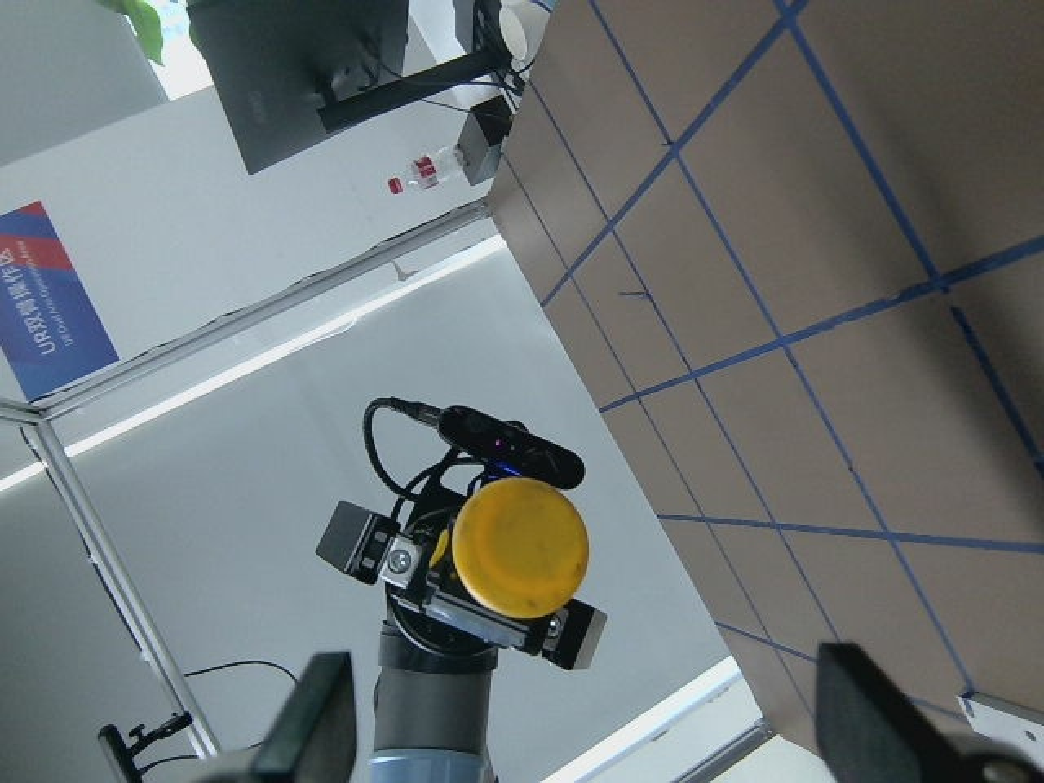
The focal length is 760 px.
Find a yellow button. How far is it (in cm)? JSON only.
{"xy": [519, 537], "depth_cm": 21.4}
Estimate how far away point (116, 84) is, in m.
2.573
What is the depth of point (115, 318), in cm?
246.1
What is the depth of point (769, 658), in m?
1.320
